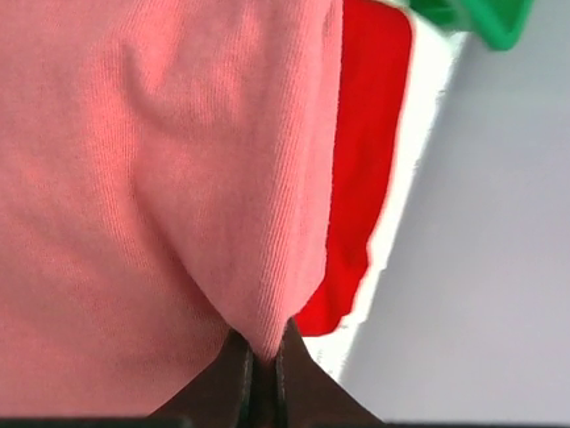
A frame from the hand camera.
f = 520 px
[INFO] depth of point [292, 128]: 11cm
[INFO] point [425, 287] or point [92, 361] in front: Point [92, 361]
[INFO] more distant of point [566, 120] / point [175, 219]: Point [566, 120]
